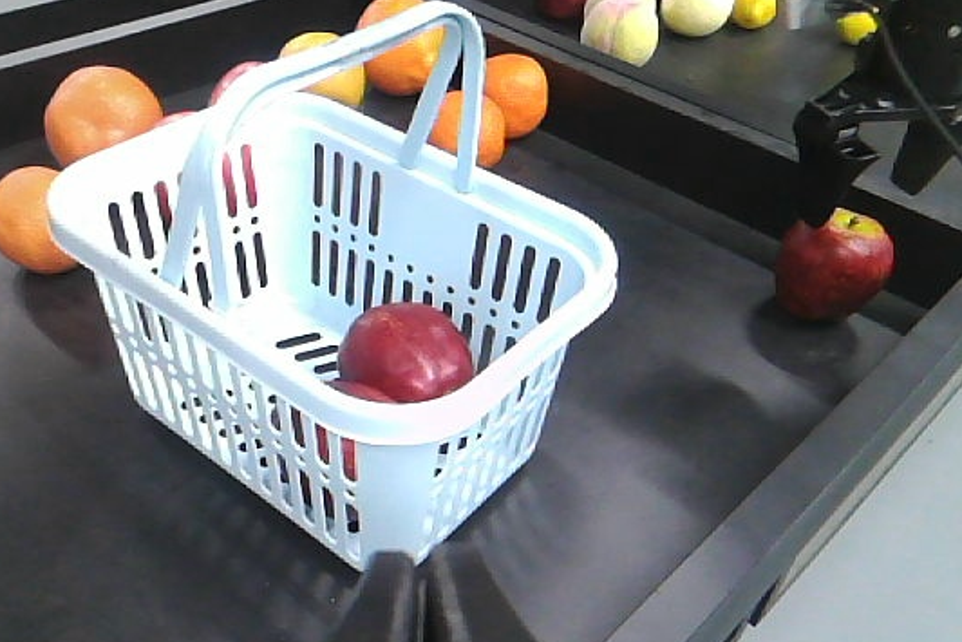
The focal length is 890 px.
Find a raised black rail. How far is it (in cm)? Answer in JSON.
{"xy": [877, 424], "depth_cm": 47.4}
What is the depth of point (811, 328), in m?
0.658
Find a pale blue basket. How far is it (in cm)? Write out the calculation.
Location: (579, 243)
Edge pixels: (151, 414), (554, 201)
Span in the image = √((554 − 151)² + (414 − 201)²) = 456 px
Physical span ≈ 26.3 cm
Distance from the camera = focal length × physical span / span in the image = 890 × 26.3 / 456 = 51.3 cm
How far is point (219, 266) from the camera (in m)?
0.406
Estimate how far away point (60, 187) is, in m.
0.470
